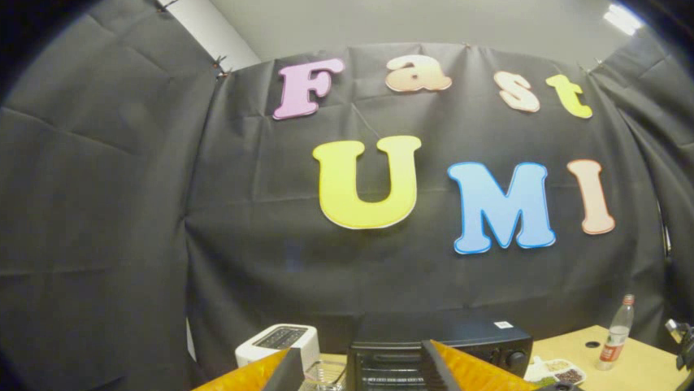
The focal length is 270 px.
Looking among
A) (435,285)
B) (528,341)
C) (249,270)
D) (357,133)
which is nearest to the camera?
(528,341)

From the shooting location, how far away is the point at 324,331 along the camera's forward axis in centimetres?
70.2

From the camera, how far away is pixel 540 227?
673 mm

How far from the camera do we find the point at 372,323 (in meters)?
0.52

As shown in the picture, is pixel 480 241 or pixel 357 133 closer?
pixel 480 241

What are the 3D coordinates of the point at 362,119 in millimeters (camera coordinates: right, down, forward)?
(56, -321, 919)

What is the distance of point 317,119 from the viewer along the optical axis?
95.4 centimetres

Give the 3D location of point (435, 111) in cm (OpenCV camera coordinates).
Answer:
(31.7, -35.9, 87.6)

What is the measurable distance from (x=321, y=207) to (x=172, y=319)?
0.66 metres

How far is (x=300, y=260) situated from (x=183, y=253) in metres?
0.43

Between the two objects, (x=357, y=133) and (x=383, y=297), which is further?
(x=357, y=133)

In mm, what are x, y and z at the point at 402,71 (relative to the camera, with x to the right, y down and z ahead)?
(227, -603, 974)

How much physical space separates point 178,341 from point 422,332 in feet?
2.50

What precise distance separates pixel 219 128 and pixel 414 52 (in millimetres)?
946

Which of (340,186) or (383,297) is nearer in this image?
(383,297)

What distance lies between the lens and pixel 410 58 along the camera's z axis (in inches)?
39.21

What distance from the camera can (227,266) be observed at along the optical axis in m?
0.80

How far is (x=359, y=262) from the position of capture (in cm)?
74.6

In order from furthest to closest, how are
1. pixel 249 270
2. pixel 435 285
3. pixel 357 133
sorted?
pixel 357 133
pixel 249 270
pixel 435 285

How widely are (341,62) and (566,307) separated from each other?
1435 millimetres

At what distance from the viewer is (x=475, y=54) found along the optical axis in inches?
37.13

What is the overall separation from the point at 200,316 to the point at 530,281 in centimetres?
114.8

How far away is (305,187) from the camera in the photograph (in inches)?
33.44
